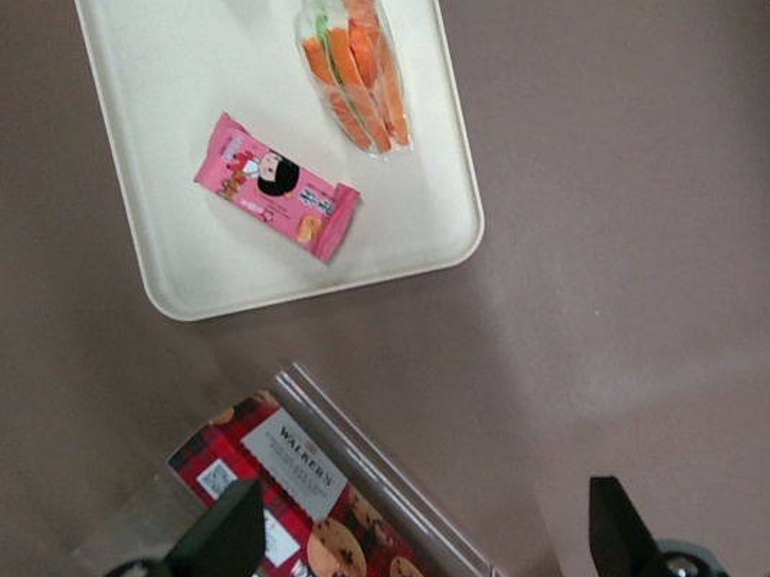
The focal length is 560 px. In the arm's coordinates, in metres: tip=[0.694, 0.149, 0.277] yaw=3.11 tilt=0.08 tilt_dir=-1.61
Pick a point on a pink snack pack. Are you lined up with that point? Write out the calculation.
Pink snack pack: at (282, 194)
Spot straight below the gripper: (457, 342)
Gap right in the picture ≈ -0.121 m
Gap up in the picture ≈ 0.114 m
Picture right, in the arm's axes = (cos(yaw), sin(yaw)) = (cos(3.11), sin(3.11)) = (-1.000, 0.032)
Picture up, in the arm's axes = (-sin(yaw), cos(yaw)) = (-0.032, -1.000)
Move = gap right × picture right + gap up × picture up = -0.121 × (-1.000, 0.032) + 0.114 × (-0.032, -1.000) = (0.117, -0.118) m
New position = tip + move = (0.694, 0.149) + (0.117, -0.118) = (0.811, 0.031) m
Distance to move = √(0.117² + (-0.118)²) = 0.166 m
Lined up (within 0.02 m)? 0.166 ≥ 0.02, so no
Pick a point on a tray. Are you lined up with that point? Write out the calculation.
Tray: at (190, 36)
Spot straight below the gripper: (457, 342)
Gap right in the picture ≈ -0.199 m
Gap up in the picture ≈ 0.243 m
Picture right, in the arm's axes = (cos(yaw), sin(yaw)) = (cos(3.11), sin(3.11)) = (-1.000, 0.032)
Picture up, in the arm's axes = (-sin(yaw), cos(yaw)) = (-0.032, -1.000)
Move = gap right × picture right + gap up × picture up = -0.199 × (-1.000, 0.032) + 0.243 × (-0.032, -1.000) = (0.191, -0.249) m
New position = tip + move = (0.694, 0.149) + (0.191, -0.249) = (0.885, -0.100) m
Distance to move = √(0.191² + (-0.249)²) = 0.314 m
Lined up (within 0.02 m)? 0.314 ≥ 0.02, so no
